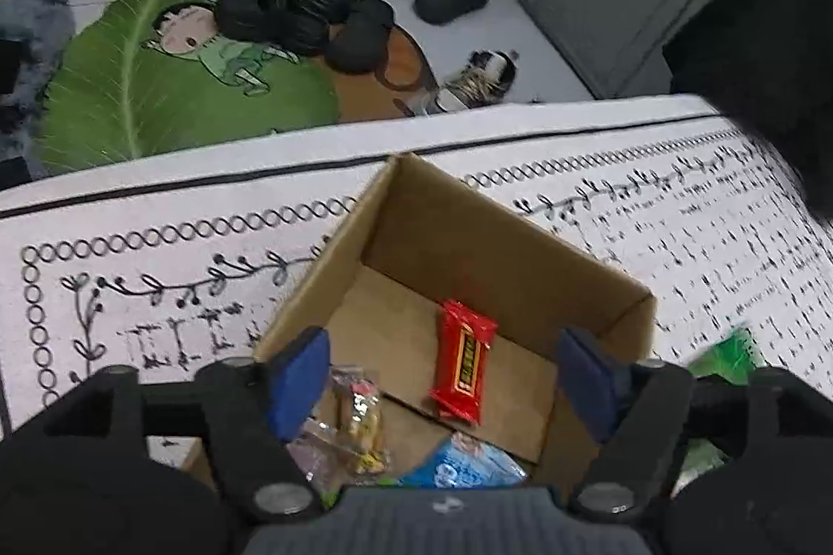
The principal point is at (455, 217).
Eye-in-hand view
Hey, could you tell me where the blue-and-white packet sits relative to the gripper camera? Give me x, y, z in cm, with the axes defined as x right, y up, z backward.
[1.1, -13.0, -25.5]

Taking the camera as the origin, where is the red snack bar? Express it as x, y, z in cm along x right, y up, z backward.
[0.9, -8.4, -29.2]

